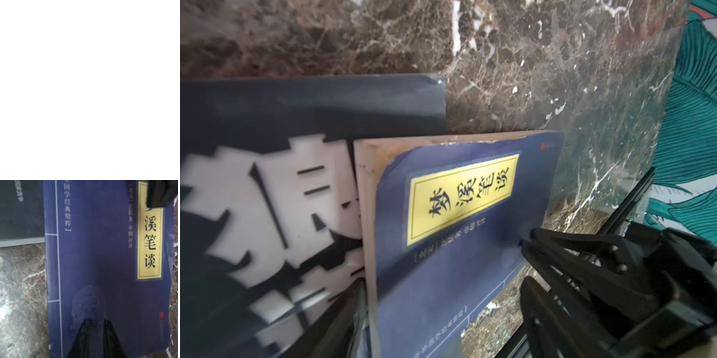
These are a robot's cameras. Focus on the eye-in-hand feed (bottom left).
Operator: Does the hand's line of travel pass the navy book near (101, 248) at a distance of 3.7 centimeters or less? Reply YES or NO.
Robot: NO.
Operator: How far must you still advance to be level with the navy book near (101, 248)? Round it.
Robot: 3 centimeters.
